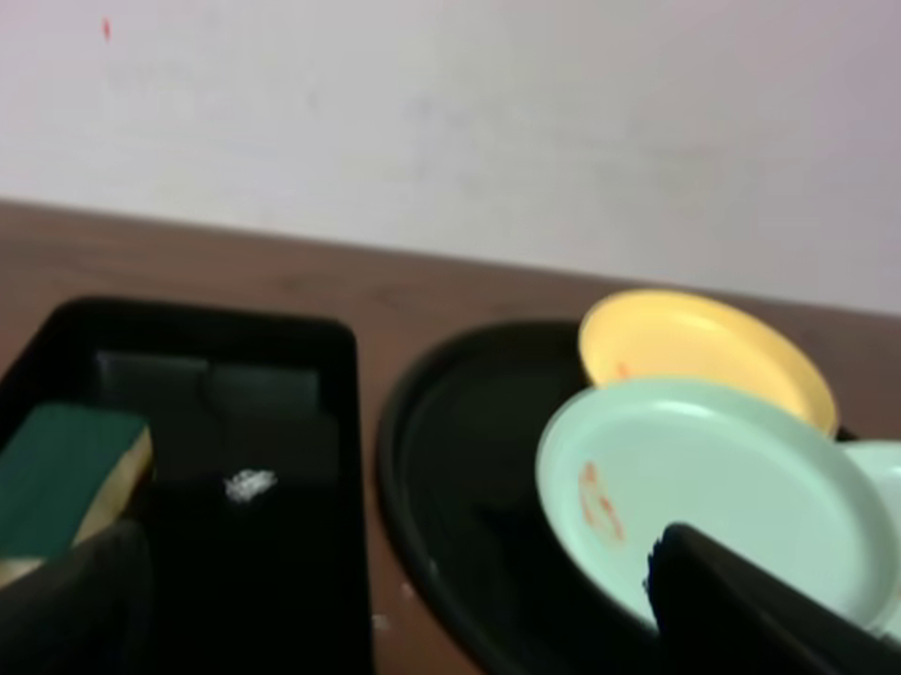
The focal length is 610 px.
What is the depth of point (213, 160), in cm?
58.0
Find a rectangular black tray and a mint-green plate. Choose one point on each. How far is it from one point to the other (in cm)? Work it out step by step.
Rectangular black tray: at (237, 381), depth: about 41.6 cm
Mint-green plate: at (667, 450), depth: about 38.9 cm
Gap in the image plane: about 28.5 cm
Depth gap = 41.6 - 38.9 = 2.7 cm
Total distance = sqrt(gap in the image plane^2 + depth gap^2) = sqrt(28.5^2 + 2.7^2) = 28.6 cm
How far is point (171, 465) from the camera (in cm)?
34.4
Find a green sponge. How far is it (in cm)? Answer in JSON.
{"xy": [49, 495], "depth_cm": 27.8}
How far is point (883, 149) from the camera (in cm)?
62.7
